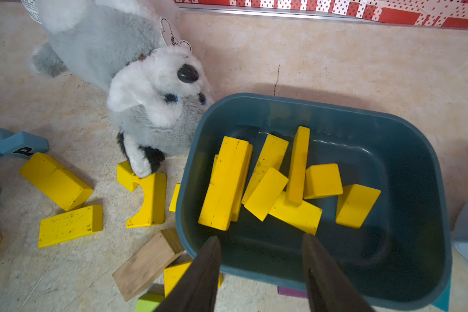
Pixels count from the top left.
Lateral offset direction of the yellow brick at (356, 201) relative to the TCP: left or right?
right
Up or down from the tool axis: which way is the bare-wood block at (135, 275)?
down
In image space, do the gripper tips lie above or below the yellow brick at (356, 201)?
below
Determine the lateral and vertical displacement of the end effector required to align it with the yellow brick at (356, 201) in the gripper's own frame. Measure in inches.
right 4.2 inches / down 2.0 inches
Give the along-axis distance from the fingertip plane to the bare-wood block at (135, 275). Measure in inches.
about 1.8 inches
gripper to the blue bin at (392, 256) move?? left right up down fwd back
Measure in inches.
right 5.7 inches / down 3.9 inches / forward 2.6 inches
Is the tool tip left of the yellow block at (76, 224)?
no
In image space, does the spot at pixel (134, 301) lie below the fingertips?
yes
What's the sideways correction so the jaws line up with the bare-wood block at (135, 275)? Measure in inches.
left 5.0 inches
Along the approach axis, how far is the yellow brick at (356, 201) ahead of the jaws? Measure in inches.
about 3.7 inches
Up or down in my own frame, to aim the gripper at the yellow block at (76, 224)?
down
